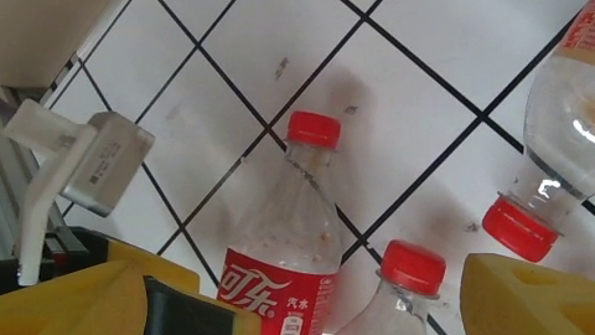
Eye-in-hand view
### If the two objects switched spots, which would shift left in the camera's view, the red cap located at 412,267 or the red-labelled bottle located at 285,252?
The red cap.

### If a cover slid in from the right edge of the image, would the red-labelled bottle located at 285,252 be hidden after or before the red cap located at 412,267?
After.

